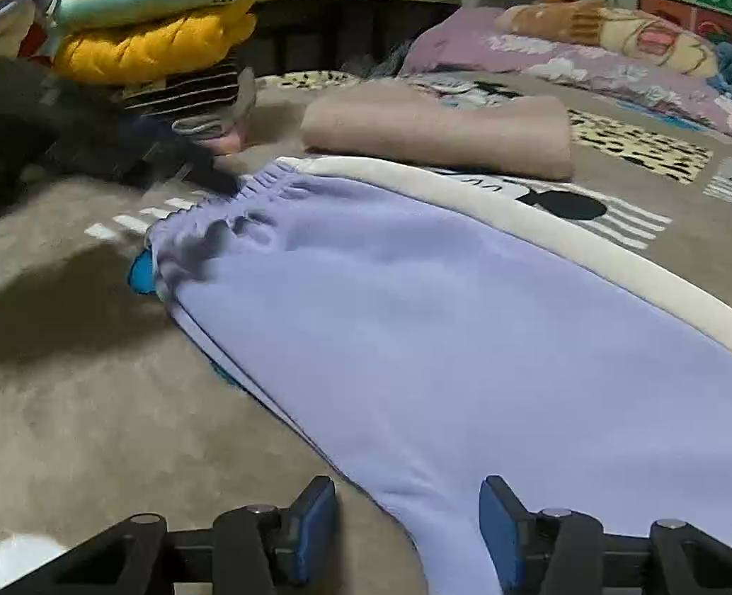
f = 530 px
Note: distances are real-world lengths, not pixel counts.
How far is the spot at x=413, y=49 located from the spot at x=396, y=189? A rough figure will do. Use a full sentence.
The direct distance between the spot at x=413, y=49 and the spot at x=396, y=189 works out to 135 cm.
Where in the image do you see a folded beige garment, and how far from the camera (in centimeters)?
x=441, y=127, 43 cm
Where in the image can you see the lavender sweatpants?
x=483, y=341
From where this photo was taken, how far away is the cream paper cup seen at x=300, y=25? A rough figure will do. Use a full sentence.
I'd need a view that shows the cream paper cup, and this one doesn't.
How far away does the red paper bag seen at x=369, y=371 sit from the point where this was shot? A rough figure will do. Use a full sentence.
I don't see the red paper bag anywhere in the frame.
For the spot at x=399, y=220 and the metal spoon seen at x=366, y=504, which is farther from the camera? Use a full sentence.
I can't tell, because I don't see any metal spoon.
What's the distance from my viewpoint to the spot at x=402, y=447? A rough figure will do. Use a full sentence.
Along the camera's viewing axis, the spot at x=402, y=447 is 15 cm out.
